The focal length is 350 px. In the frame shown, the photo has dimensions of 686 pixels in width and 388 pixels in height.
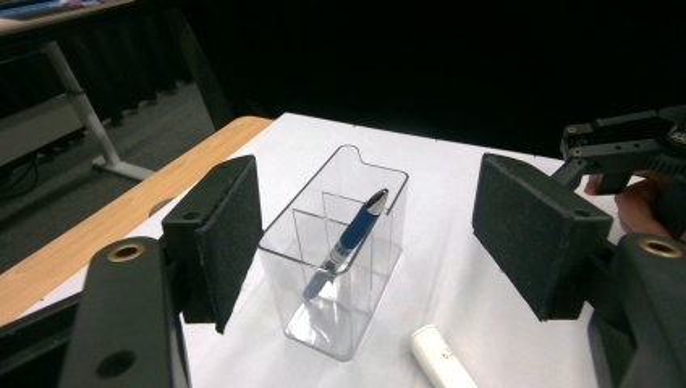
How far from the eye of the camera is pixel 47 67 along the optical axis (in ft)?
5.76

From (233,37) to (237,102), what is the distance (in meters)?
0.37

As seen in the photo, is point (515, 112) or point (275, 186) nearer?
point (275, 186)

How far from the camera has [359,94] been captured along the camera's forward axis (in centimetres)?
81.7

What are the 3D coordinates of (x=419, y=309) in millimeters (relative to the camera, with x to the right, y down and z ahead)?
(63, 95, 289)

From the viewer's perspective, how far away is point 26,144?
139.1 cm

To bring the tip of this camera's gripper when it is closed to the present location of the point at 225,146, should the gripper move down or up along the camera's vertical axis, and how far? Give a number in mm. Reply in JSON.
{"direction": "up", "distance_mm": 78}

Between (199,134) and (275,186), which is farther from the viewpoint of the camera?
(199,134)

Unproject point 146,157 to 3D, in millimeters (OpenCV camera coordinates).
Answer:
(-1012, -189, 1799)

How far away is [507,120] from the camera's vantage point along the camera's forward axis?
62.7cm

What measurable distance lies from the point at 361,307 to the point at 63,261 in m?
0.34

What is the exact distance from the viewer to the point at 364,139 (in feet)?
1.66

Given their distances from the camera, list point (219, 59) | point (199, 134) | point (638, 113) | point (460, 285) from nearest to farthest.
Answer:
1. point (638, 113)
2. point (460, 285)
3. point (219, 59)
4. point (199, 134)

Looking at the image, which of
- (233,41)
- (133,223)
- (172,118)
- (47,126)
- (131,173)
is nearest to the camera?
(133,223)

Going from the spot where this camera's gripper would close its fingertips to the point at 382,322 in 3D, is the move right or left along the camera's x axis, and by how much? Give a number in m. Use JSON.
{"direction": "right", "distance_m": 0.022}

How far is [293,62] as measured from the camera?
3.066ft

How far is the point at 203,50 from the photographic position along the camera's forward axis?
53.78 inches

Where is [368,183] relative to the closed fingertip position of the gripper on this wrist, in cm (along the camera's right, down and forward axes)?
(1.2, -1.1, 19.4)

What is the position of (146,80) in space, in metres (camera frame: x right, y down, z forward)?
(-1.295, -0.754, 2.298)

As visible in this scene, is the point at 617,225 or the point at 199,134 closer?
the point at 617,225

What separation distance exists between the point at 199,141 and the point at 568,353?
6.335ft

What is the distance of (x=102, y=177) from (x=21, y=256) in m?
0.50

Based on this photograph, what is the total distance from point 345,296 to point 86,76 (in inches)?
93.23

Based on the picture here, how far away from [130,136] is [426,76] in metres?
1.90

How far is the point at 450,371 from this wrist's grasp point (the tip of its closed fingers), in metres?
0.17

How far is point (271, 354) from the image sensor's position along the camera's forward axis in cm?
26.5

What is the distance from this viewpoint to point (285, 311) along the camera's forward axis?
0.25 m
